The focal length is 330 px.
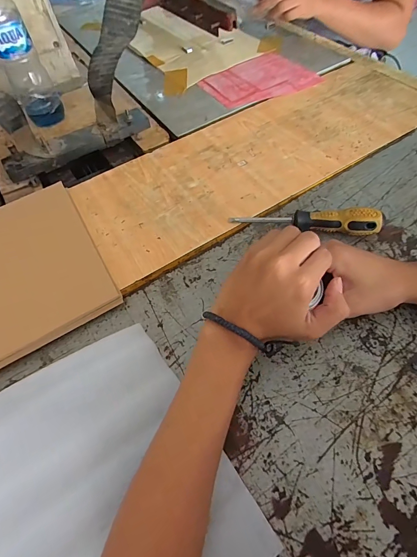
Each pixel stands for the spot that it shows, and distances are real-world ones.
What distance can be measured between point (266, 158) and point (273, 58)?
1.042 ft

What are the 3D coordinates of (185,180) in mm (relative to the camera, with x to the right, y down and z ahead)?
(-34, -147, 485)

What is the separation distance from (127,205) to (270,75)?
0.404 meters

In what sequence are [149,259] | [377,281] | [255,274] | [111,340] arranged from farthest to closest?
1. [149,259]
2. [111,340]
3. [377,281]
4. [255,274]

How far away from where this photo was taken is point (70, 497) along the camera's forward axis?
274 millimetres

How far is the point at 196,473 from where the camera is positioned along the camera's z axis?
9.48 inches

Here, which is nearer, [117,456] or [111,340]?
[117,456]

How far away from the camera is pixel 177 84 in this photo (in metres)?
0.642

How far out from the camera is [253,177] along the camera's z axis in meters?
0.474

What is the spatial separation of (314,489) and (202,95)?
627 millimetres

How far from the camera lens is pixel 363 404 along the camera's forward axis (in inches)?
12.22

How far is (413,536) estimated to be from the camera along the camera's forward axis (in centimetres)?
26.1

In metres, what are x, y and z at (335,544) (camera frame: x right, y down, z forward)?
(0.099, 0.205, 0.262)

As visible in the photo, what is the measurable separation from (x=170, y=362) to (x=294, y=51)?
0.699m

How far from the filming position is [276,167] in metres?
0.482

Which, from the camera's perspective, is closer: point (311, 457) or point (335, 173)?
point (311, 457)

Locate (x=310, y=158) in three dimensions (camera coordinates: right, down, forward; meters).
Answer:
(0.153, -0.180, 0.483)

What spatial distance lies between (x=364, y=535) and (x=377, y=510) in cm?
2.1

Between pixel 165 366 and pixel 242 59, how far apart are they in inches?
25.42

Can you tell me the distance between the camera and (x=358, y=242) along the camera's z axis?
40.3 cm

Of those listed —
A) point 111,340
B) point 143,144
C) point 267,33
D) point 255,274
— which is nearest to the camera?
point 255,274

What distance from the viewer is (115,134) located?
0.538 metres

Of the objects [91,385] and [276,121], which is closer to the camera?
[91,385]
